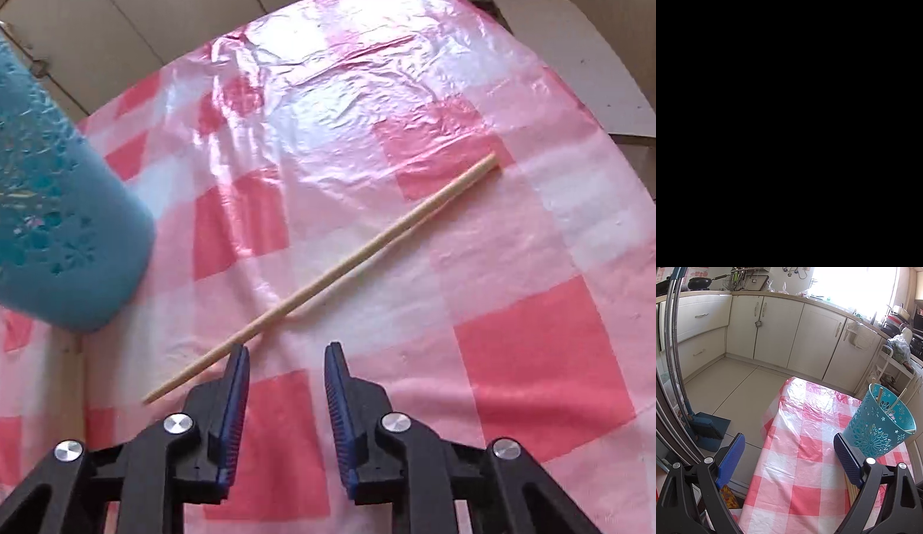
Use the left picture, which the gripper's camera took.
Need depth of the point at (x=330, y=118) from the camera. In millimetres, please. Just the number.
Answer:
193
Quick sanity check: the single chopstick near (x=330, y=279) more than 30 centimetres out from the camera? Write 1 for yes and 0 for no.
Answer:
0
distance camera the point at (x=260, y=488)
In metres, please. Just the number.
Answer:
0.116
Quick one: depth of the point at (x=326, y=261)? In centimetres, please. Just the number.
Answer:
15.3
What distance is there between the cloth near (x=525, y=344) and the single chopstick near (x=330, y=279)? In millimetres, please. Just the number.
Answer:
80
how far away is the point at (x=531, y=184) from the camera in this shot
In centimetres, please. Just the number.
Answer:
13.4
